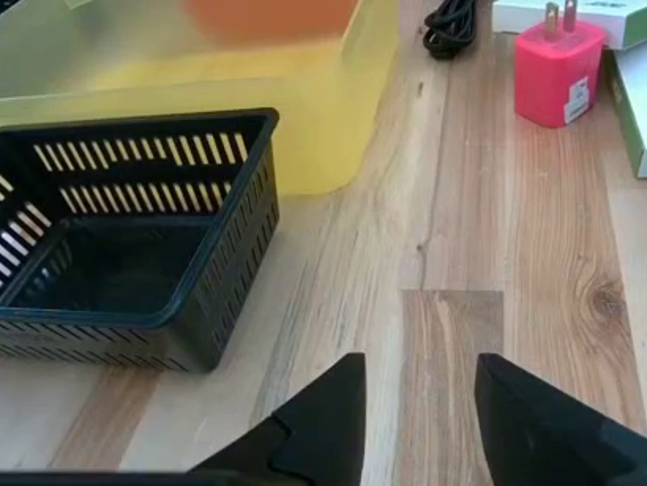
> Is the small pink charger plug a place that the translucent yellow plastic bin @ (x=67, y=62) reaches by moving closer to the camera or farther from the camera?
closer
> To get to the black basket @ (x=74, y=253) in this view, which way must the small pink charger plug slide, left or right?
left
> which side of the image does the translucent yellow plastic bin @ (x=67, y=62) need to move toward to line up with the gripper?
right
